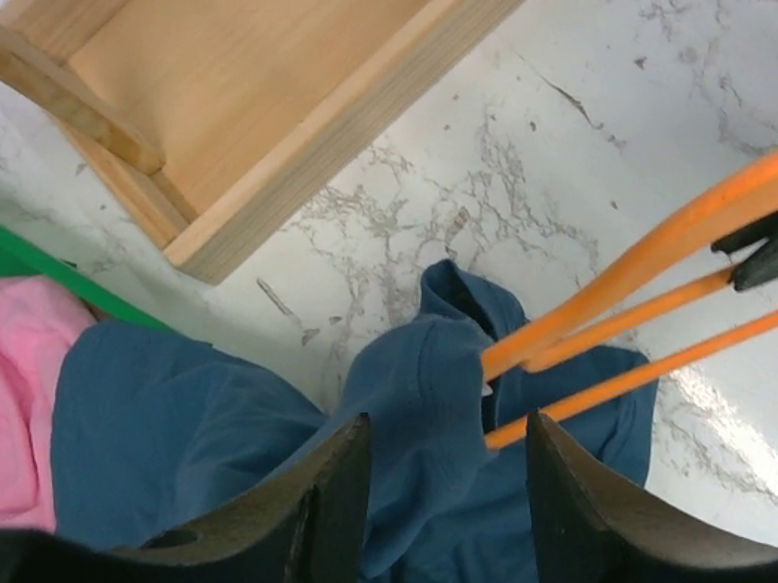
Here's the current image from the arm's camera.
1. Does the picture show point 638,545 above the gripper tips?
no
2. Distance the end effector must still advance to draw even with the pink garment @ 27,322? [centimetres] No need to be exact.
~18 cm
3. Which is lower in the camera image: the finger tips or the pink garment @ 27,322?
the finger tips
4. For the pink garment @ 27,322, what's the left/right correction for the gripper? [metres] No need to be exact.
0.28 m to the left
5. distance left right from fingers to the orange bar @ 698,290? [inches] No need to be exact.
3 in to the right
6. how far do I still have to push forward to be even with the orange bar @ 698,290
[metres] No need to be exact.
~0.05 m
